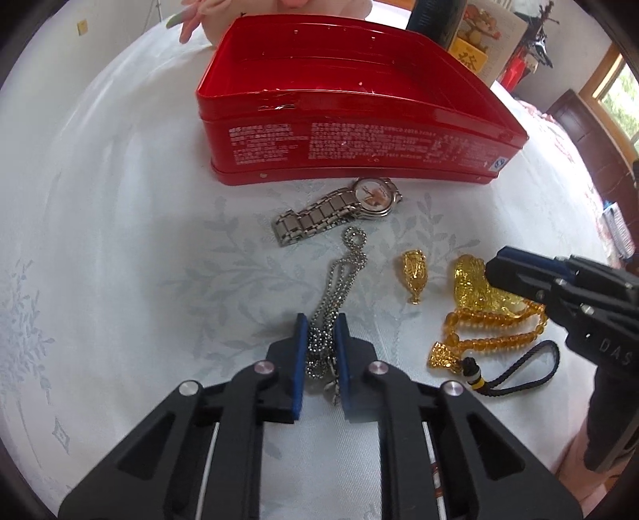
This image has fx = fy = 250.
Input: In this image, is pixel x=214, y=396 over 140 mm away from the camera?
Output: No.
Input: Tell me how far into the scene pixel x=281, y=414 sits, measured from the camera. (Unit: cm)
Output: 6.5 cm.
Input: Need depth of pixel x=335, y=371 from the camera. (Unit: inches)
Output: 4.5 in.
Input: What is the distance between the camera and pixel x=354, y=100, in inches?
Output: 4.0 in.
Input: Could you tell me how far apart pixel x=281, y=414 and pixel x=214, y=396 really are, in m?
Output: 0.025 m.
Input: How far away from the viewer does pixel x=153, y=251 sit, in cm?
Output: 12.7 cm.
